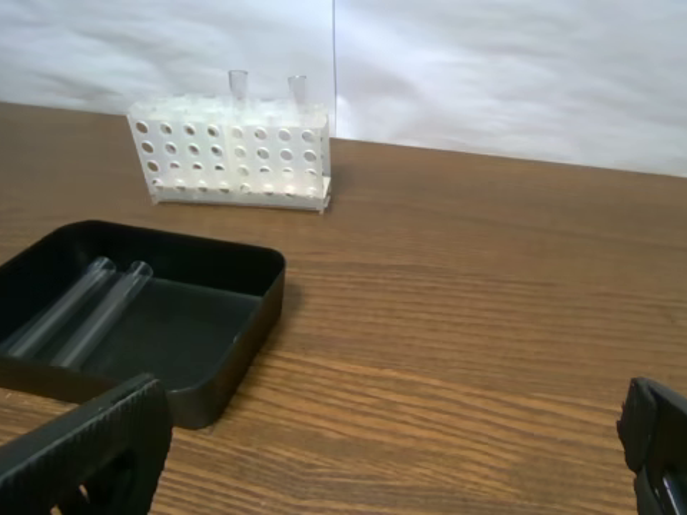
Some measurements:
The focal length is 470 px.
Q1. The white perforated rack at (232, 150), left or right of the fingertips, and how much? Report lengths in centimeters. A rough figure will do. Write numbers in words.
A1. eighteen centimetres to the left

Q2. The black tray at (188, 334), left or right of the fingertips, and how much? Report lengths in centimeters. A rough figure will do. Write numbers in words.
A2. sixteen centimetres to the left

Q3. The test tube at (92, 329), left or right of the fingertips, and how much? Report lengths in centimeters. A rough figure will do. Write numbers in words.
A3. twenty-two centimetres to the left

